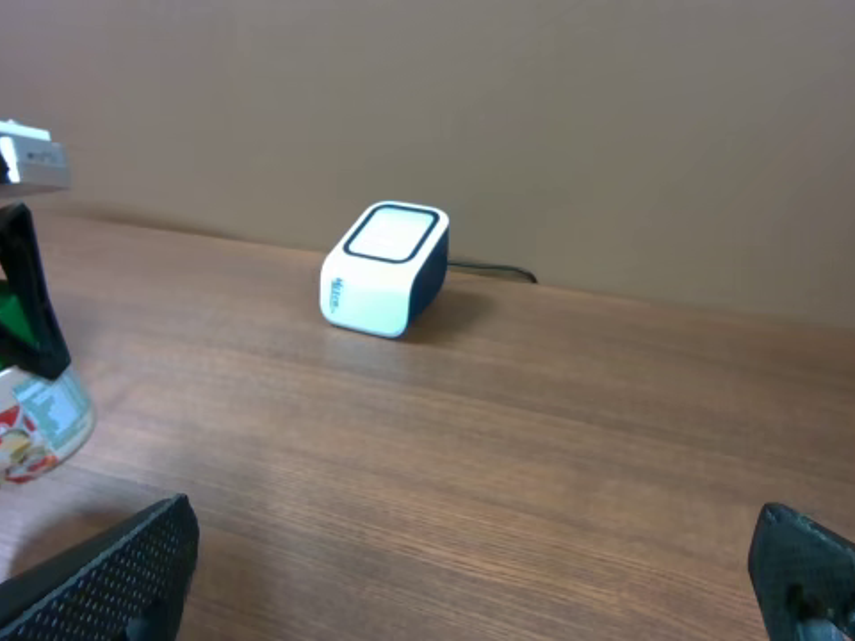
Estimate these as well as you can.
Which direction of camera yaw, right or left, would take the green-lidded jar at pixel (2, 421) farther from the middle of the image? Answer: Right
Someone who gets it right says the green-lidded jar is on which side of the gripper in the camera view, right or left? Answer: Left
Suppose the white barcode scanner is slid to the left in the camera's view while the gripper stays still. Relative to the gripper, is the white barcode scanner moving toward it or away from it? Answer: Away from it
